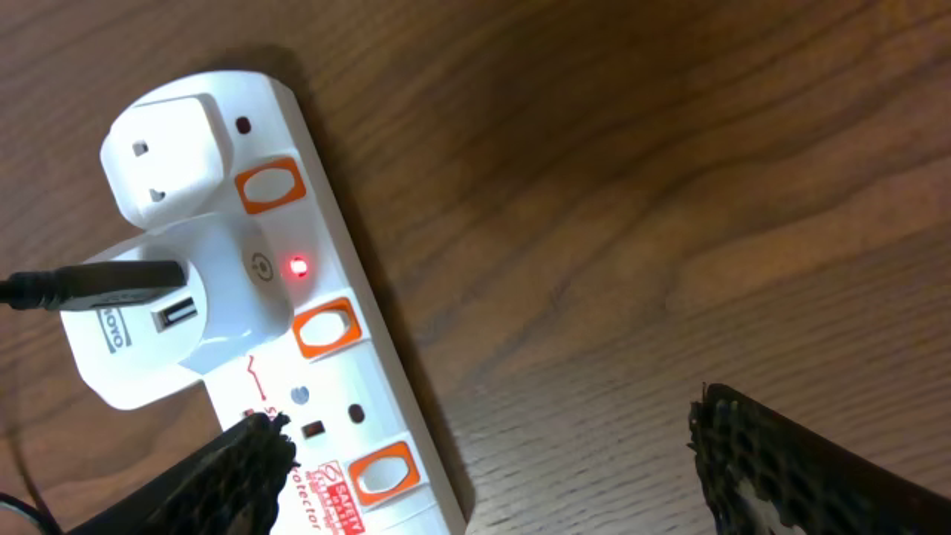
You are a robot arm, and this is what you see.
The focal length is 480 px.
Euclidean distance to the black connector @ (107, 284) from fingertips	0.096 m
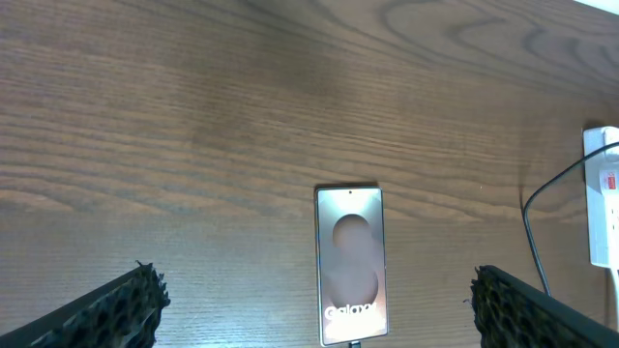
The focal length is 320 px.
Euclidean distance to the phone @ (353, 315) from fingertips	0.264 m
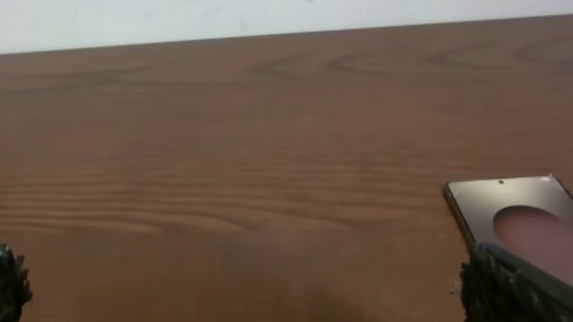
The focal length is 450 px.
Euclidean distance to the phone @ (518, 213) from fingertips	0.289 m
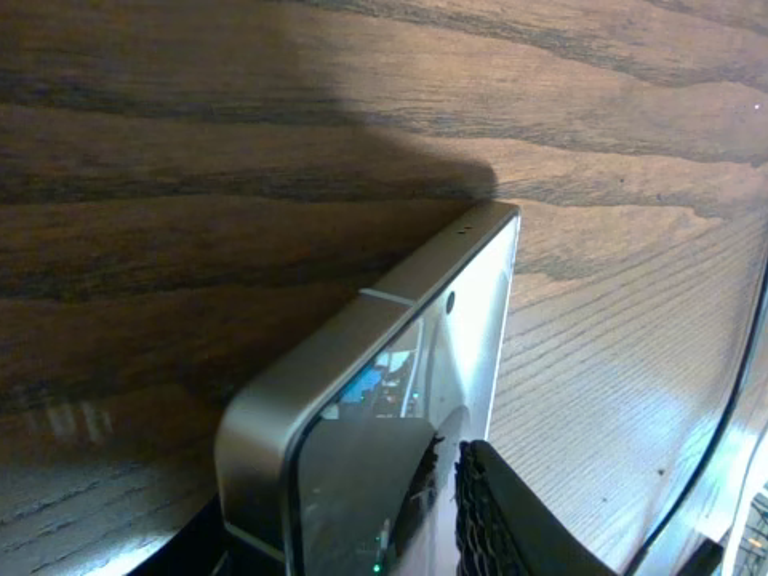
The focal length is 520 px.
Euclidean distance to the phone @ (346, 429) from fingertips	0.035 m
